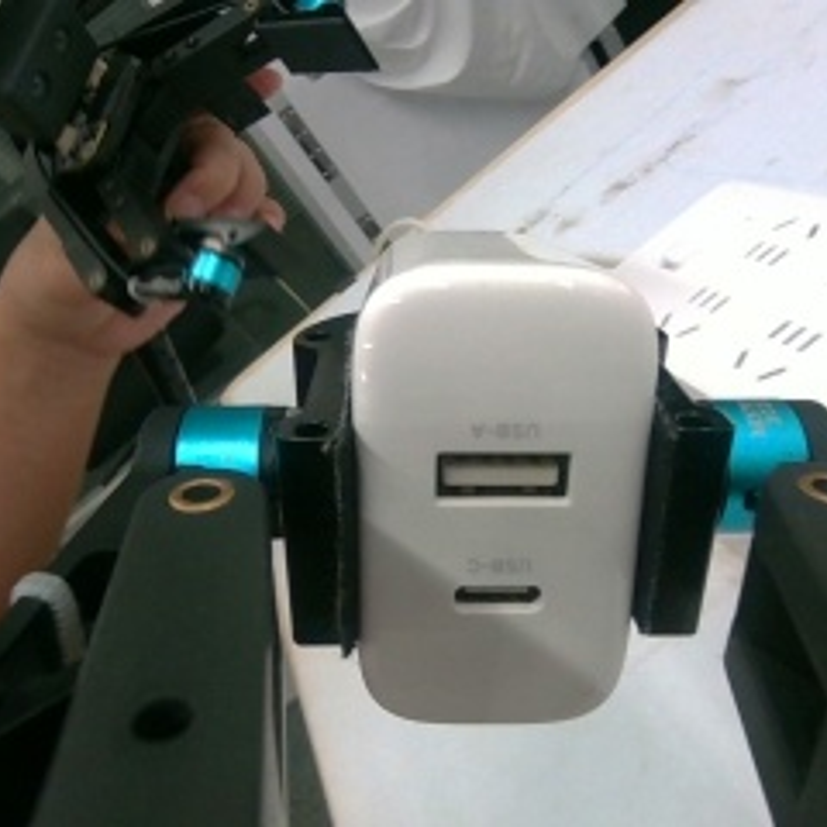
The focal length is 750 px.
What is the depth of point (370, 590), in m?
0.092
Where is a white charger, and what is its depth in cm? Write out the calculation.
Pixel: (508, 360)
Opposite edges: (360, 477), (642, 477)
Size in the image = 642 - 360 = 282 px
Real size ≈ 3.3 cm
Depth = focal length · real size / size in the image = 750 · 3.3 / 282 = 8.8 cm
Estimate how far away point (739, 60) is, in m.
0.469
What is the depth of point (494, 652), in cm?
9.3
